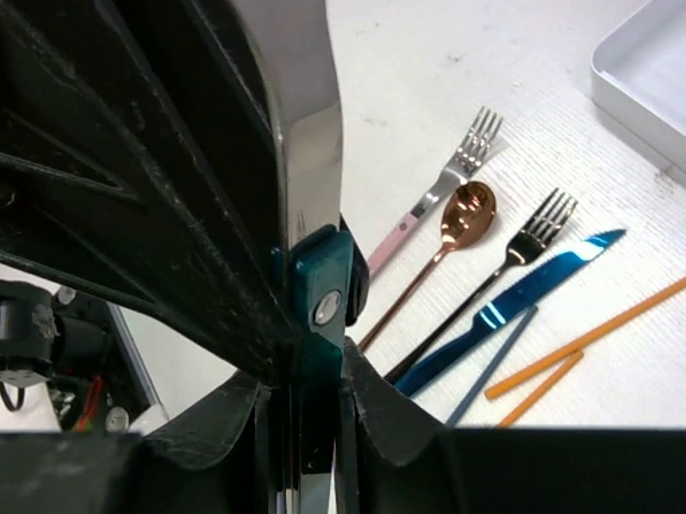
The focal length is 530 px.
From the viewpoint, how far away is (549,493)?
31 millimetres

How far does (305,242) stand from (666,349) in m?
0.34

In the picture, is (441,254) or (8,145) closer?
(8,145)

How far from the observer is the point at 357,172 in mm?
476

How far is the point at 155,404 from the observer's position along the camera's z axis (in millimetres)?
494

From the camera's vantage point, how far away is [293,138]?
0.08m

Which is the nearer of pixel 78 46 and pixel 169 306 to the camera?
pixel 78 46

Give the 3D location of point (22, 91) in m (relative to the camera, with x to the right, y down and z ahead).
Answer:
(-0.059, -0.031, 0.094)

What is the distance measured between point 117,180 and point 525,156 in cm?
38.1

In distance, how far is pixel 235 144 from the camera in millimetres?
82

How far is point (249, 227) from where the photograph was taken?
0.08 meters

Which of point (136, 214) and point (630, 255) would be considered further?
point (630, 255)

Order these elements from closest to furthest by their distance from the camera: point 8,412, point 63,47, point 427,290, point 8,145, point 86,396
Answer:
point 63,47, point 8,145, point 427,290, point 86,396, point 8,412

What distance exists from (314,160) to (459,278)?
341 mm

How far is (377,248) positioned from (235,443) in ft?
1.23

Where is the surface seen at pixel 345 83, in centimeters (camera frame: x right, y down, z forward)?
(0.2, -16.4, 50.8)

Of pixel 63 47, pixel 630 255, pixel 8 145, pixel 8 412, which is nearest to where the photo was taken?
pixel 63 47

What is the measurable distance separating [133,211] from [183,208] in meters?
0.01

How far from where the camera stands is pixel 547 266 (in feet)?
1.27

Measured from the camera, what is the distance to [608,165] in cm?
39.1

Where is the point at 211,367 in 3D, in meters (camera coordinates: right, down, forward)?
(-0.123, 0.102, 0.482)

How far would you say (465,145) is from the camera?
438 mm

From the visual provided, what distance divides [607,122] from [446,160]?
0.12 meters
